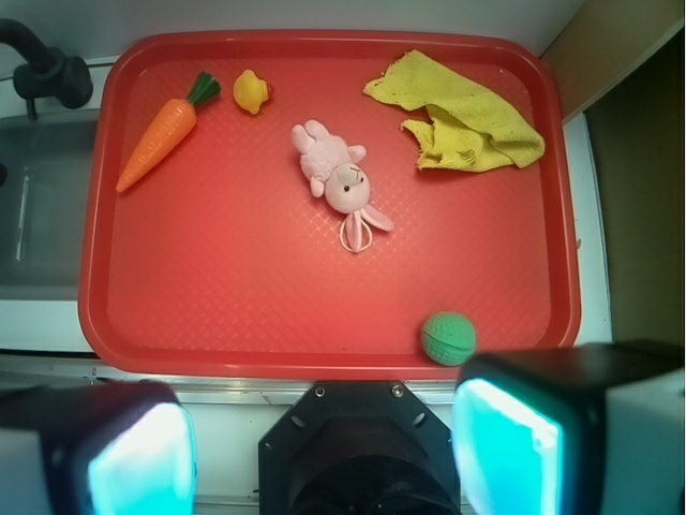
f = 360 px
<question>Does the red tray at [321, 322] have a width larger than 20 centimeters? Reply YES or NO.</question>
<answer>YES</answer>
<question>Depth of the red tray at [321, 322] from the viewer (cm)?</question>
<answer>29.2 centimeters</answer>
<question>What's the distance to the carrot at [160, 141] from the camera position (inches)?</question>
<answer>11.5 inches</answer>
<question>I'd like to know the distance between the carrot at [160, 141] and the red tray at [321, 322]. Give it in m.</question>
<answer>0.203 meters</answer>
